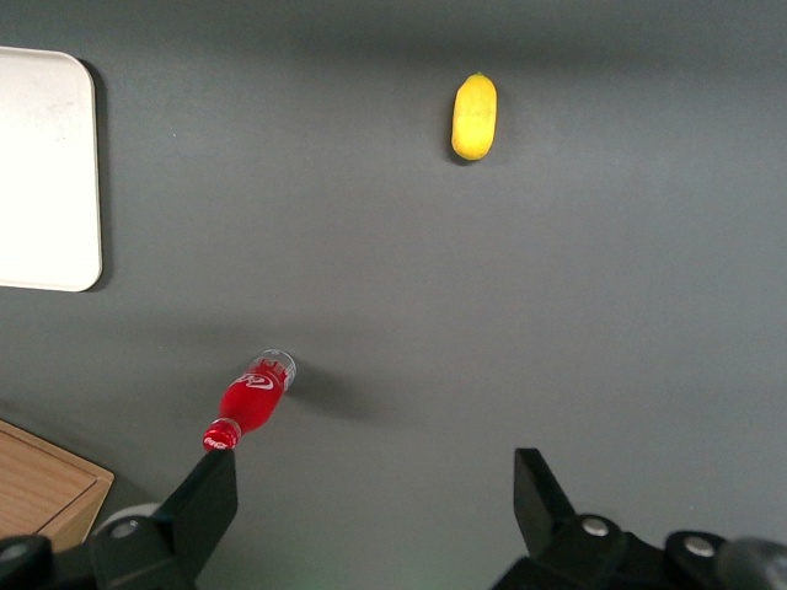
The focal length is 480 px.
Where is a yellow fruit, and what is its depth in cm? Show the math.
Location: (475, 117)
Edge pixels: (471, 161), (477, 73)
Span in pixels = sqrt((477 - 471)^2 + (161 - 73)^2) = 88 px
True span ≈ 9.0 cm
Distance from the camera = focal length * true span / span in pixels = 480 * 9.0 / 88 = 49.1 cm
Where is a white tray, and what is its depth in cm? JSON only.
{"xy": [38, 171], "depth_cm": 54.9}
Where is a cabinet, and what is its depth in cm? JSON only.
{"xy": [38, 492], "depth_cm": 54.8}
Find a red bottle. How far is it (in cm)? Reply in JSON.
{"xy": [250, 401], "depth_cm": 47.0}
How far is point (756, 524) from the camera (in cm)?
64.8
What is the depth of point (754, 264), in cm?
57.6
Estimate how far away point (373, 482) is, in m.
0.63
